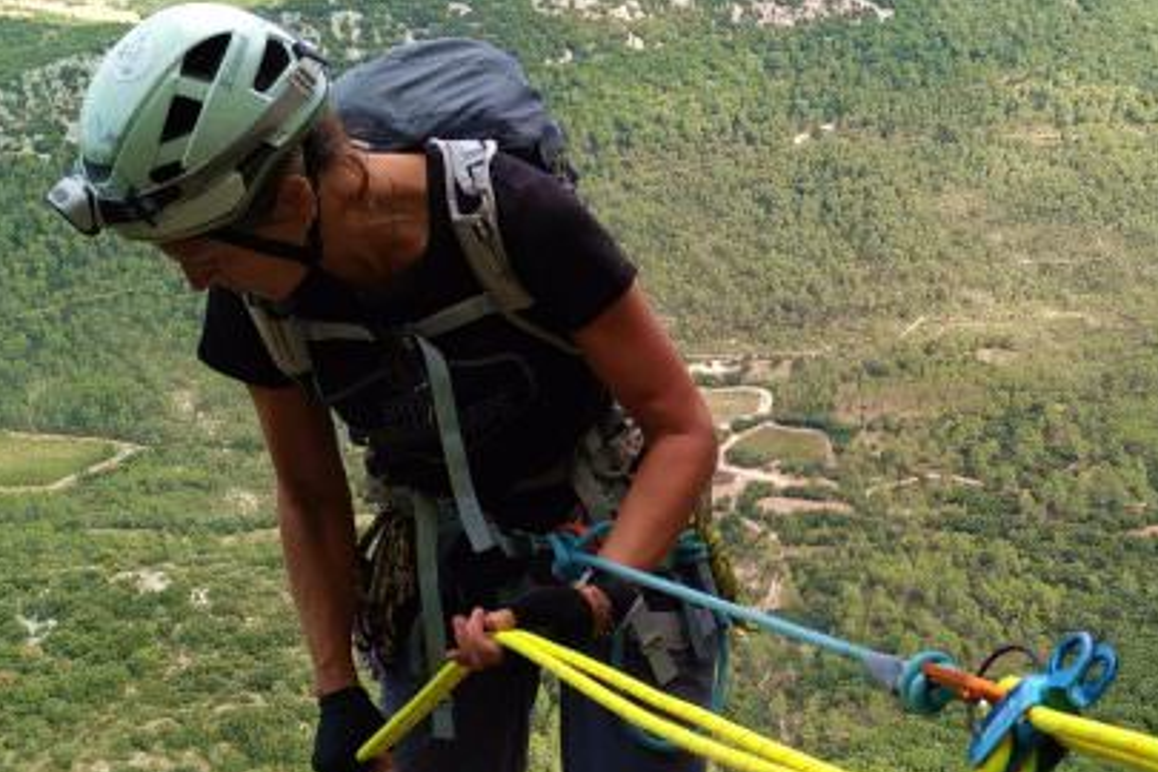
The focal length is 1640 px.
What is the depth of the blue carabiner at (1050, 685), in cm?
206.0
